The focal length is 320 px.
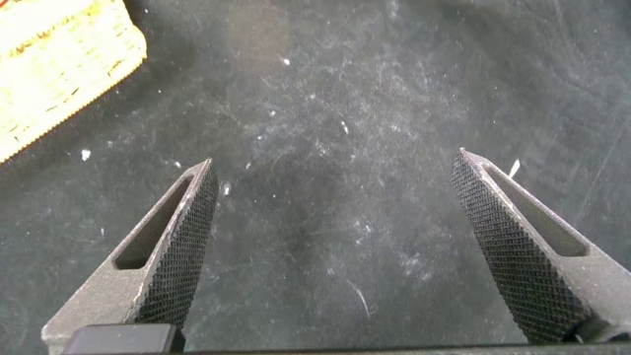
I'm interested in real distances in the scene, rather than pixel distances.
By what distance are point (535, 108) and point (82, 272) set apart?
37.6 centimetres

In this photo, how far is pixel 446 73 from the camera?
28.8 cm

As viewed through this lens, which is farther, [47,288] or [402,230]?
[402,230]

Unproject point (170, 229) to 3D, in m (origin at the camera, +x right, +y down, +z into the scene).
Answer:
(-0.038, 0.014, 0.087)

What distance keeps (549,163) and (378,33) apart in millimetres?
188

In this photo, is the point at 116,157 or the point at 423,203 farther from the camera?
the point at 423,203

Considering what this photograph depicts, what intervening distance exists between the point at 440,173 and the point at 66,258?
258 millimetres

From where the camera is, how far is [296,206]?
0.22 meters

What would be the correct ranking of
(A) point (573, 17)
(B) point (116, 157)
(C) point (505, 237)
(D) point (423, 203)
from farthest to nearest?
(A) point (573, 17) → (D) point (423, 203) → (B) point (116, 157) → (C) point (505, 237)

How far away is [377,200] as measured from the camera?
0.23m

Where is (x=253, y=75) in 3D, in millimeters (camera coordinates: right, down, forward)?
(-44, -79, 250)

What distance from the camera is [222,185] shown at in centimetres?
21.5

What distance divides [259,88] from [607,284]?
0.23 meters

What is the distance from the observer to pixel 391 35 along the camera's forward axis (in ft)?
0.96

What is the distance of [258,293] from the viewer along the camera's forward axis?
0.641ft

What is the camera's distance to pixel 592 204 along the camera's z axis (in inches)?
10.35

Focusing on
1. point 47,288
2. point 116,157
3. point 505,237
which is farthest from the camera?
point 116,157

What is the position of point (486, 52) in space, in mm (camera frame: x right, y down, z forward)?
(172, -120, 306)

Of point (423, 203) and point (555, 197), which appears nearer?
point (423, 203)

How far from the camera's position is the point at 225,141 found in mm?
226

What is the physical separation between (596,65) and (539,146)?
14.1 cm

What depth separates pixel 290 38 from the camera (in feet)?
0.88

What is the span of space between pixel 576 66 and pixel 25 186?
479 millimetres
